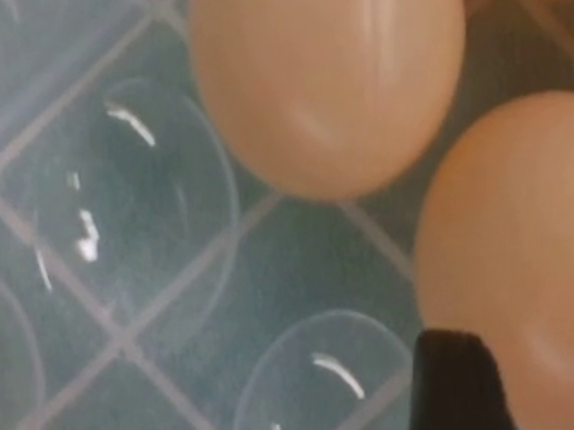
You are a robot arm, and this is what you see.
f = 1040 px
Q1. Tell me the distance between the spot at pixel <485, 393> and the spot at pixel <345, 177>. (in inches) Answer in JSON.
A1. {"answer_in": 2.6}

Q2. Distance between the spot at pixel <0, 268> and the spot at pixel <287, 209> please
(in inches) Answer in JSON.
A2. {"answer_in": 2.3}

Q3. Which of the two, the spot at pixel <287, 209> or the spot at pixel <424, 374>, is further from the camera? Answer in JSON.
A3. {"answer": "spot at pixel <287, 209>"}

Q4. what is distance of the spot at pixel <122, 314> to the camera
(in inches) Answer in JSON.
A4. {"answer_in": 8.0}

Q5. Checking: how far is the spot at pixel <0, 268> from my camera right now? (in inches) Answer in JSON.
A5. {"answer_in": 8.1}

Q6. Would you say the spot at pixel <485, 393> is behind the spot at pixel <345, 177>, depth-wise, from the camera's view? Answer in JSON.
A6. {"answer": false}

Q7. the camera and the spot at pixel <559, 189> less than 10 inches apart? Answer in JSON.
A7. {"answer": true}

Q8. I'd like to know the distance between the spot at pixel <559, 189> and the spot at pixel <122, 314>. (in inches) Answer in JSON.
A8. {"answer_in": 3.6}

